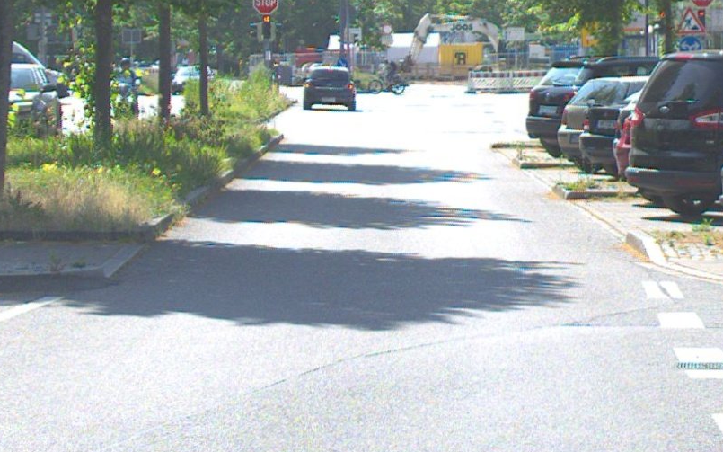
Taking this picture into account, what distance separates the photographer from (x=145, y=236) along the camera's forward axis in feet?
80.9

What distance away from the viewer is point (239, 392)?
13726mm

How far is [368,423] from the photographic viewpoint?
12.6 metres

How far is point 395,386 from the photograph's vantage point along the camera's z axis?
1409 centimetres

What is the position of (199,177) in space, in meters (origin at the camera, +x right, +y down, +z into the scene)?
(-1.66, -0.50, 31.66)

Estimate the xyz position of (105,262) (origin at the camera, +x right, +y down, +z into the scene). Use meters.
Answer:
(-1.70, 0.24, 20.52)

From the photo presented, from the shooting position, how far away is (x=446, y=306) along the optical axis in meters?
19.3

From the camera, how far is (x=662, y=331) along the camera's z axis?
1738 centimetres

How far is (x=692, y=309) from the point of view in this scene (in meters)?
19.6

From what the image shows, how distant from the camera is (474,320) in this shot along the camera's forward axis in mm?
18234

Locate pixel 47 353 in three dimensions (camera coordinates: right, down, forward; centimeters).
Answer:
(-158, 64, 1552)

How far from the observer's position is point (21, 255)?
23.0 metres
